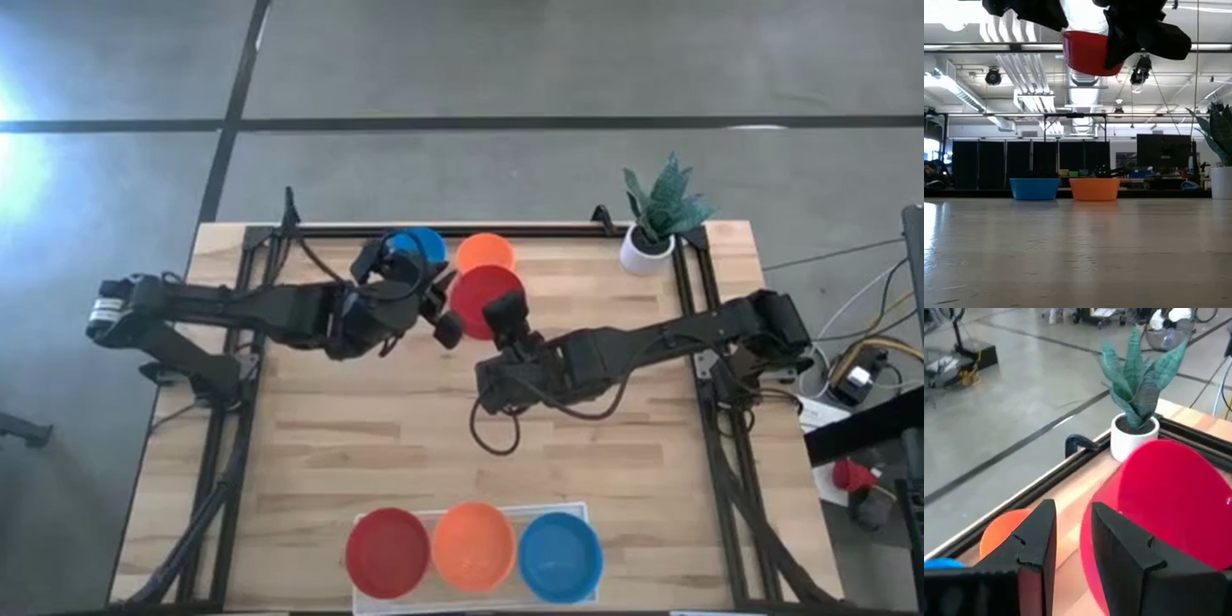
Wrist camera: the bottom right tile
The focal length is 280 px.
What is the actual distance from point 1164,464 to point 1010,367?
11.203ft

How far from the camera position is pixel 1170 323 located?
3799 millimetres

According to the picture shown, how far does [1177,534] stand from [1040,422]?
2241mm

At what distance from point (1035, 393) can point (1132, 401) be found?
7.844 feet

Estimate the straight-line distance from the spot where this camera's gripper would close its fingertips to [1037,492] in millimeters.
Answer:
427

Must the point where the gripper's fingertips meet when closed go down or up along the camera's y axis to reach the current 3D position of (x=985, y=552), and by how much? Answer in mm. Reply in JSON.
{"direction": "down", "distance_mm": 113}

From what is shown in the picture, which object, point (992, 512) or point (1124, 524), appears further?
point (992, 512)

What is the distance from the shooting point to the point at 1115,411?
245.1cm

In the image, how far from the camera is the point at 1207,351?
3.518 m

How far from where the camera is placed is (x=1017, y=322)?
4735 mm

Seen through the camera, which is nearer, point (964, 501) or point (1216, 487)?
point (1216, 487)

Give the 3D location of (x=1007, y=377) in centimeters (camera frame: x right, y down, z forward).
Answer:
(-80.4, -95.5, 307.7)

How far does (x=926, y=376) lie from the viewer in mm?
2986

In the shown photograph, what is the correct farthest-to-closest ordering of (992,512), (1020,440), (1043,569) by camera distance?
(1020,440), (992,512), (1043,569)

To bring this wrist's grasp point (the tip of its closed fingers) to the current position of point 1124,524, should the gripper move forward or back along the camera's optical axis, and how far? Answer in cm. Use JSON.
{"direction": "back", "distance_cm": 2.5}

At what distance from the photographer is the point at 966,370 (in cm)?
304.7

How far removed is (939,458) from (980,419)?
22.54 inches

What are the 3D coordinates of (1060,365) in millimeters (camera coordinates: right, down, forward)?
(-217, -1157, 3298)

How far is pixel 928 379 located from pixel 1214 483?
3.406 m

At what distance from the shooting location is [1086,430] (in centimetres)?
224.4

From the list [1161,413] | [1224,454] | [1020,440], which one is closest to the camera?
[1224,454]

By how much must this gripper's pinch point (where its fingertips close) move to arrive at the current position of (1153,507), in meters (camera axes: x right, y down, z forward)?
(0.050, 0.010, 0.080)

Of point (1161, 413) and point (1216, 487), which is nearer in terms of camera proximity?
point (1216, 487)

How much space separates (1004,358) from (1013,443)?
185.5 centimetres

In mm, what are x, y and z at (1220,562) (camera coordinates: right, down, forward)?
(91, 65, 186)

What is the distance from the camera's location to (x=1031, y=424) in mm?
2336

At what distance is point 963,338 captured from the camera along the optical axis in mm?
3403
